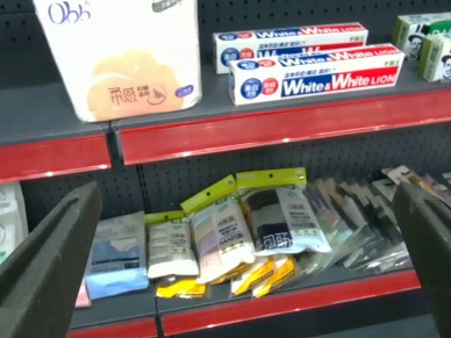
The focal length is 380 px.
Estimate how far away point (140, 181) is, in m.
0.858
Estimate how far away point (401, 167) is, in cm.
96.0
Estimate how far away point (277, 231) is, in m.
0.737
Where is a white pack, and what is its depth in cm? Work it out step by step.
Position in the image: (121, 41)
Opposite edges: (56, 61), (199, 52)
Size in the image = sqrt((199 - 56)**2 + (61 - 52)**2) = 143 px
Physical size ~ 15.2 cm
Distance from the camera = focal length * physical size / size in the image = 380 * 15.2 / 143 = 40.4 cm
